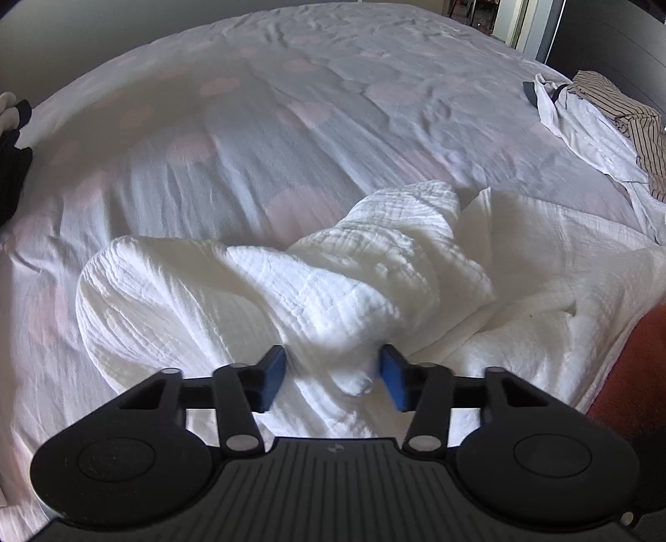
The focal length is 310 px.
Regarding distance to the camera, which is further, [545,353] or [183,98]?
[183,98]

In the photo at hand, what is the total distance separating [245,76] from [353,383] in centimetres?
51.6

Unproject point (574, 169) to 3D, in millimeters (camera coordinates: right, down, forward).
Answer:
(371, -170, 353)

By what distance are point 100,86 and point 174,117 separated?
1.458ft

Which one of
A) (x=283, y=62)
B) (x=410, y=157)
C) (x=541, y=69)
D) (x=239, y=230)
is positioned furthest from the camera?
(x=541, y=69)

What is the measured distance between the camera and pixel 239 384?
0.091 meters

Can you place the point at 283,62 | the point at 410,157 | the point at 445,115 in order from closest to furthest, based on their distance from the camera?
1. the point at 410,157
2. the point at 445,115
3. the point at 283,62

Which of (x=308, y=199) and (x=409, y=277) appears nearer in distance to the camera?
(x=409, y=277)

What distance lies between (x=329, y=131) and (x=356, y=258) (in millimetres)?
243

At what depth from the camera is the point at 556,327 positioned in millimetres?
176

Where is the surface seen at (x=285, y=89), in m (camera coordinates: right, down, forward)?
(-0.074, -0.289, 0.406)

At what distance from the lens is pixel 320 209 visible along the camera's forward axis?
0.925 feet

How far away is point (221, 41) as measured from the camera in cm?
57.3

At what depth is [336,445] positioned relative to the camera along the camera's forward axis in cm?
6.4

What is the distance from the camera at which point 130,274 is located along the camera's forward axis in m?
0.170

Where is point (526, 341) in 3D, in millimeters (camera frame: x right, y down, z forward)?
(124, 40, 172)

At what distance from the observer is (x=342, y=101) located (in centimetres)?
38.7

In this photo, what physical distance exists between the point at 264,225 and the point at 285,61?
0.408 m

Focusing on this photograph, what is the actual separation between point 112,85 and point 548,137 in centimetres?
90.5

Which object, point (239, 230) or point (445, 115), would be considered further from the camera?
point (445, 115)

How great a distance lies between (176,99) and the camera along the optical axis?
40.2 cm

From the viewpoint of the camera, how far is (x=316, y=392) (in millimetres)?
145

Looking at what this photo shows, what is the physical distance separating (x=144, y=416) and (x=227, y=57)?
678 mm
